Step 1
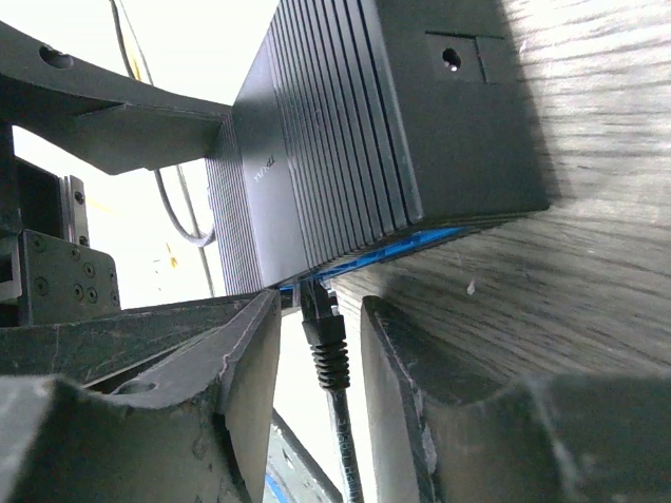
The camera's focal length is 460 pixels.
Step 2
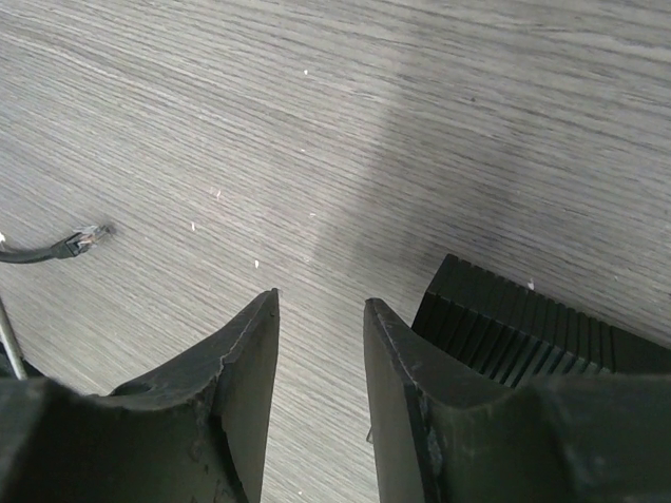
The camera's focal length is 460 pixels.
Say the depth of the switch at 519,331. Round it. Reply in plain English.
From the lens, the switch at 519,331 is about 12 centimetres away.
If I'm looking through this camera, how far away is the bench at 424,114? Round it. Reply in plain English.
The distance from the camera to the bench at 424,114 is 14 centimetres.
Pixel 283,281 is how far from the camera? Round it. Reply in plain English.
Relative to the camera, pixel 283,281 sits at a depth of 19 centimetres.
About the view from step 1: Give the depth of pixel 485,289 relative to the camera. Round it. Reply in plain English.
Measured from the camera, pixel 485,289 is 11 centimetres away.
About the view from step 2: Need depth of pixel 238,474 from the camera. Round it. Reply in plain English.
The estimated depth of pixel 238,474 from the camera is 9 centimetres.
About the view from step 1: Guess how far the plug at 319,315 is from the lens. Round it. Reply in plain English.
The plug at 319,315 has a depth from the camera of 14 centimetres.
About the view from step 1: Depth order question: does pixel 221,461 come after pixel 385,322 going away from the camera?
No.
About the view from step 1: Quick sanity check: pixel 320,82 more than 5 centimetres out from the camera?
Yes.
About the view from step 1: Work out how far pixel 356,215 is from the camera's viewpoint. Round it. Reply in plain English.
Relative to the camera, pixel 356,215 sits at a depth of 9 centimetres.
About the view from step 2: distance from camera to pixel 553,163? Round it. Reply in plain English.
Pixel 553,163 sits 13 centimetres from the camera.
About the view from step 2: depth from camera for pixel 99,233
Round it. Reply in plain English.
Pixel 99,233 is at a depth of 22 centimetres.
